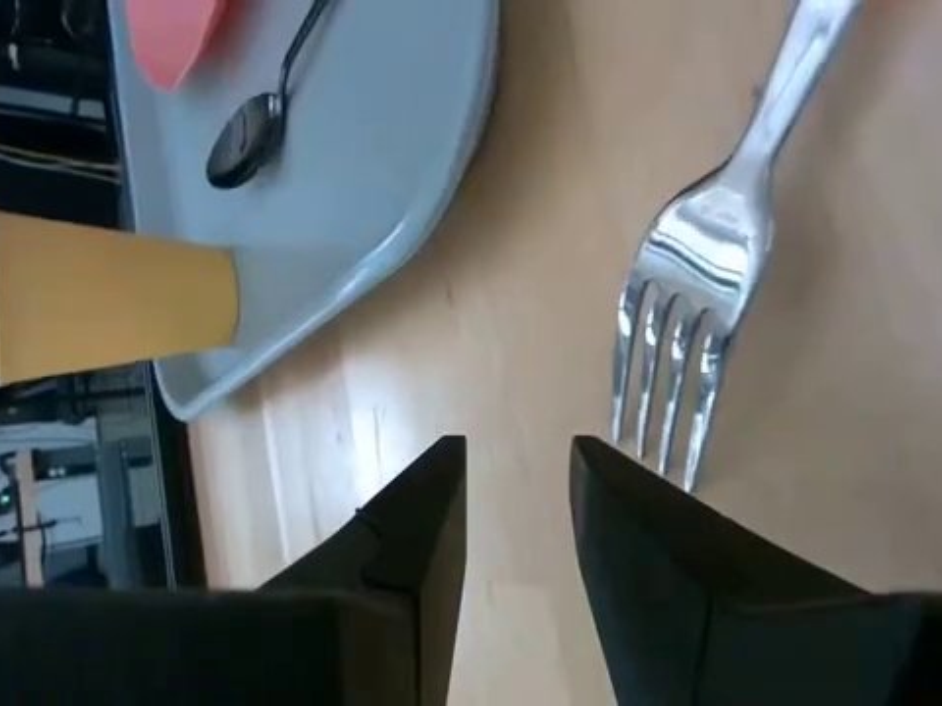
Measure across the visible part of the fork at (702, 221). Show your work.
Physical size ≈ 2.1 cm
Endpoints: (664, 208), (770, 245)
Size in pixels = sqrt((770 - 664)^2 + (245 - 208)^2) = 112 px
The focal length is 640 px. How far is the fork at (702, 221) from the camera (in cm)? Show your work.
Distance from the camera = focal length * physical size / size in pixels = 640 * 2.1 / 112 = 12.0 cm
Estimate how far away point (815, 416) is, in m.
0.114
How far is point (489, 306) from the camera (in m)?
0.184
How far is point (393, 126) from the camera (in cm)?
21.6
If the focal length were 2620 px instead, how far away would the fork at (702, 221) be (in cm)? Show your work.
Distance from the camera = focal length * physical size / size in pixels = 2620 * 2.1 / 112 = 49.1 cm
